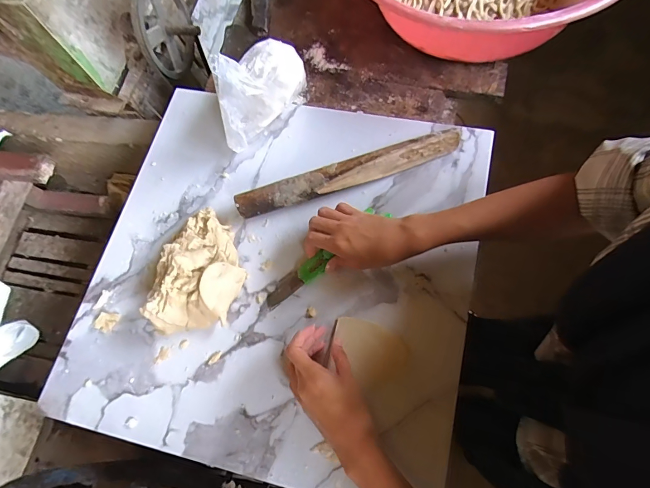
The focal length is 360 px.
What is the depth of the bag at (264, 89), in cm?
48.9
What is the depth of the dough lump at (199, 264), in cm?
44.3
